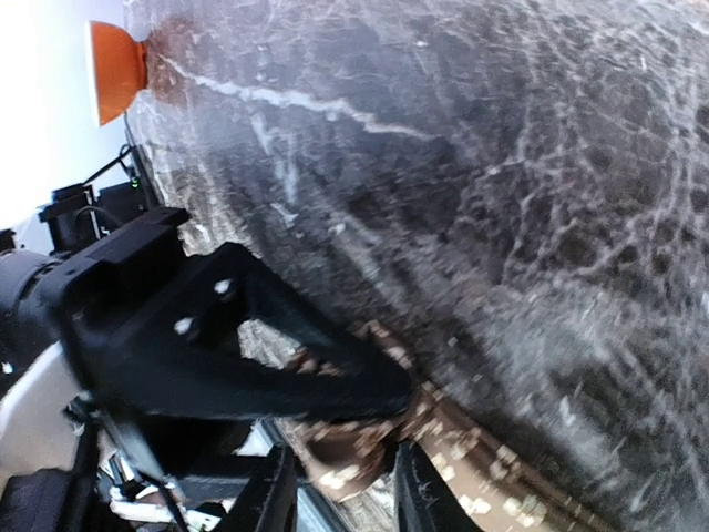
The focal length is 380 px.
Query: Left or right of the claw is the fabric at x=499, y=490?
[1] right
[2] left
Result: 1
